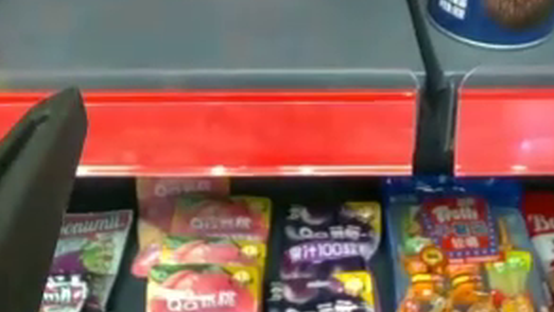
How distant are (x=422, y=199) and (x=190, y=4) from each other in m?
0.459

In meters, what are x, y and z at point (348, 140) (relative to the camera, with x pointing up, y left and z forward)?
(0.007, -0.032, 0.279)

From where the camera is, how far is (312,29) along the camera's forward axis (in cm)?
30.6

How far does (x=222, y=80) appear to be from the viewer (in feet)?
0.914

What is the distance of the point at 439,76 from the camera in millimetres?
280

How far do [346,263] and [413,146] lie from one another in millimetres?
419

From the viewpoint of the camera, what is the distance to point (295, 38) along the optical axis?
30.0cm

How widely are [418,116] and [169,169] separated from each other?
117mm

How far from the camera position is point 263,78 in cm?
27.7

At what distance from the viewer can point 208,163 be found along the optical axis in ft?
0.938

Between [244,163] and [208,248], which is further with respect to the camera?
[208,248]

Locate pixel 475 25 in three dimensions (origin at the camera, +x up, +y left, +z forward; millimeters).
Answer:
(61, -93, 288)

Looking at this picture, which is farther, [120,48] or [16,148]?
[120,48]

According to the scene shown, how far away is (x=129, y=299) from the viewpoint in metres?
0.674

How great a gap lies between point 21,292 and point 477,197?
26.79 inches

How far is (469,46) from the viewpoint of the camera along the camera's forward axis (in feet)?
0.952

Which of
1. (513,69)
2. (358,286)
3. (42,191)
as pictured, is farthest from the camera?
(358,286)

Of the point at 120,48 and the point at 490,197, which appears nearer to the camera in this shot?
the point at 120,48

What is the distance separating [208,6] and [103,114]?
0.086m

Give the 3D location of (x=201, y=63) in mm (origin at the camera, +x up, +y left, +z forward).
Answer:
(43, 35, 285)

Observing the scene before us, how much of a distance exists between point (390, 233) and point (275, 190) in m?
0.156

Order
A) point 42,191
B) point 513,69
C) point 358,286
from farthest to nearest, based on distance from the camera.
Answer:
point 358,286 > point 513,69 > point 42,191

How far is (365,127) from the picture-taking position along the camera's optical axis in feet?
0.907
